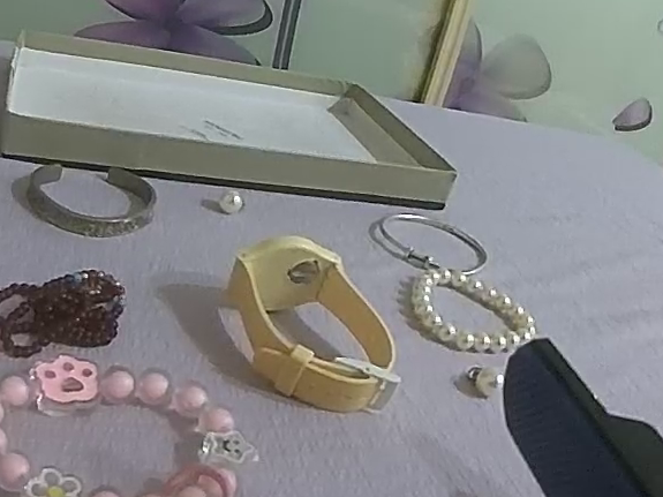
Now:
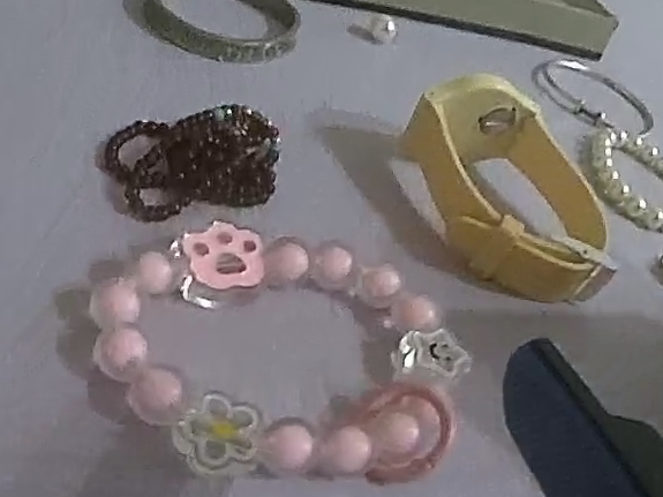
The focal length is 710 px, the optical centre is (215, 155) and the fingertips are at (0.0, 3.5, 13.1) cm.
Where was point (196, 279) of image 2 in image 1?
[45, 395]
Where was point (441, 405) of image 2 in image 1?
[225, 482]
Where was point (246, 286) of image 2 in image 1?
[83, 401]
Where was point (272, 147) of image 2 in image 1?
[118, 302]
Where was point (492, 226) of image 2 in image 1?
[286, 354]
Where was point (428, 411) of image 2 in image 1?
[214, 486]
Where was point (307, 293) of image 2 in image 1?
[133, 407]
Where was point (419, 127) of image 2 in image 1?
[236, 281]
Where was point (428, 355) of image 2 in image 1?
[221, 448]
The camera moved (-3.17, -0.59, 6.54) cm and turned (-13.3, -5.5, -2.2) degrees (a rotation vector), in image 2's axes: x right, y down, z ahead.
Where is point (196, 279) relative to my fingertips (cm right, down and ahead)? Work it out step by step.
Same point in image 1: (45, 395)
Lens distortion: too large to triangulate
Depth by eye ≈ 17.0 cm
Right of the camera = (x - centre x) × depth / focal length = (196 - 215) × 17.0 / 710 = -0.5 cm
Down from the camera = (y - centre y) × depth / focal length = (279 - 155) × 17.0 / 710 = 3.0 cm
Offset = (right, down, depth) - fingertips = (-0.5, 3.0, 17.0) - (0.0, 3.5, 13.1) = (-0.5, -0.5, 3.9) cm
If I closed now, would that point be between the fingertips? no
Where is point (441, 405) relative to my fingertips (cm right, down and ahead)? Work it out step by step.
Same point in image 1: (225, 482)
Lens distortion: too large to triangulate
Depth by eye ≈ 14.6 cm
Right of the camera ≈ 5.1 cm
Down from the camera ≈ 5.6 cm
Offset = (right, down, depth) - fingertips = (5.1, 5.6, 14.6) - (0.0, 3.5, 13.1) = (5.1, 2.1, 1.5) cm
If I closed now, would that point be between the fingertips? no
